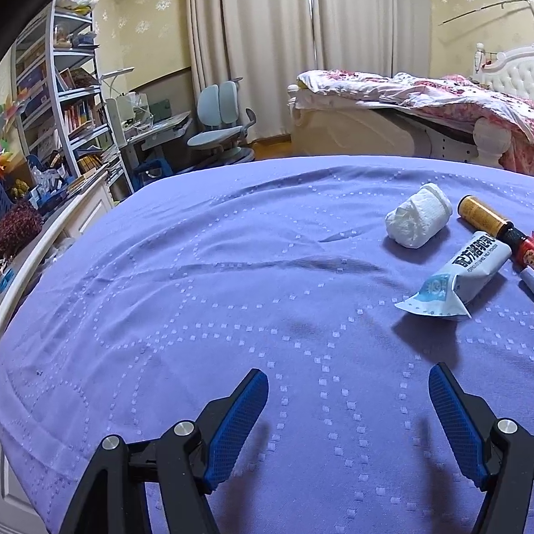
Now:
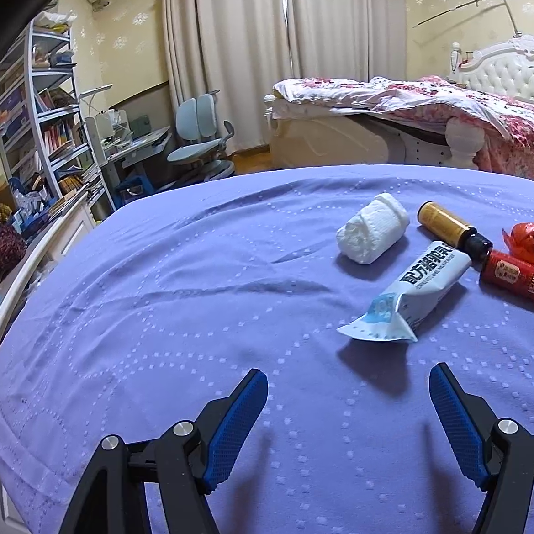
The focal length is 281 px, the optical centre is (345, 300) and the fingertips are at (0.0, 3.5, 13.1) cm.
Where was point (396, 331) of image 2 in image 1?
[451, 308]
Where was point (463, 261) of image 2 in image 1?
[505, 252]
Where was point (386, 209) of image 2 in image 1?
[433, 198]
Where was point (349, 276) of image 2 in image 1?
[397, 258]
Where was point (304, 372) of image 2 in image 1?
[360, 345]
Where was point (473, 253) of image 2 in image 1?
[512, 246]
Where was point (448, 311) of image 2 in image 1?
[491, 296]
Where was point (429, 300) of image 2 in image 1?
[477, 284]
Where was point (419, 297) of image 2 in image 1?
[470, 279]
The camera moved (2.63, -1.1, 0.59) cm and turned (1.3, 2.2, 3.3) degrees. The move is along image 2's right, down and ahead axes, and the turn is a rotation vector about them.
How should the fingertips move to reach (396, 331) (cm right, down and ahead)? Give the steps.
In image 1: (451, 308)
Lens distortion: too large to triangulate
Estimated depth: about 13.8 cm
Right of the camera = (x - centre x) * depth / focal length = (396 - 345) * 13.8 / 281 = 2.5 cm
Down from the camera = (y - centre y) * depth / focal length = (331 - 300) * 13.8 / 281 = 1.5 cm
From the fingertips = (right, down, depth) - fingertips = (2.5, 1.5, 13.8) - (0.0, 3.5, 13.1) = (2.5, -2.0, 0.7) cm
Between the fingers? maybe
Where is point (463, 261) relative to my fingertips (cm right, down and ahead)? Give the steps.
In image 1: (505, 252)
Lens distortion: too large to triangulate
Estimated depth: about 17.2 cm
Right of the camera: about 7.8 cm
Down from the camera: about -2.5 cm
From the fingertips = (right, down, depth) - fingertips = (7.8, -2.5, 17.2) - (0.0, 3.5, 13.1) = (7.8, -6.0, 4.1) cm
Between the fingers? no
